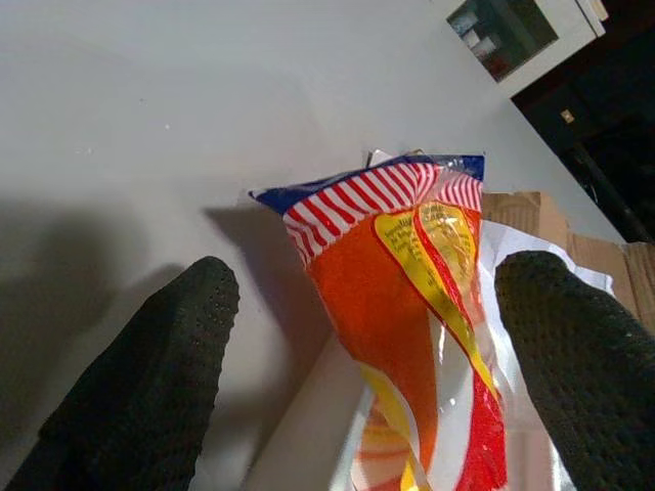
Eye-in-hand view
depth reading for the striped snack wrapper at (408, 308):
11.2 centimeters.
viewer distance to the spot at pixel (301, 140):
19.1 centimeters.
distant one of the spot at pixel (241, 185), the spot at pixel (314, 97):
The spot at pixel (314, 97).
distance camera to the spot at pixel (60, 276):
9.9 centimeters.
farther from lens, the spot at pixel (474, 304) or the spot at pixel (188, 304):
The spot at pixel (474, 304).
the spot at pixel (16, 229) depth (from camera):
9.6 centimeters.
